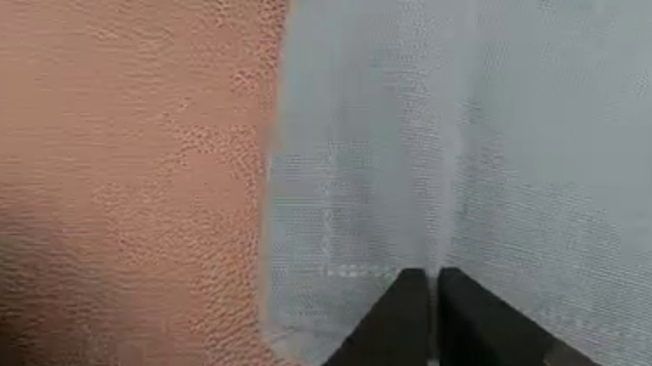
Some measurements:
Please report the distance between the lens and the spot at pixel (471, 354). (Unit: metres) Reply in plain English. Somewhere near 0.075 meters.
closer to camera: the spot at pixel (227, 333) or the spot at pixel (375, 335)? Reply in plain English. It looks like the spot at pixel (375, 335) is nearer.
Please report the distance between the lens and the napkin near (597, 101). (Unit: metres) Reply in plain English. I'd estimate 0.111 meters.
What's the depth of the spot at pixel (164, 161) in this frame? (Unit: metres) Reply in plain English. Approximately 0.129 meters.
Depth of the spot at pixel (642, 115) from the viewer? (Unit: metres) Reply in plain English. Its depth is about 0.109 meters.
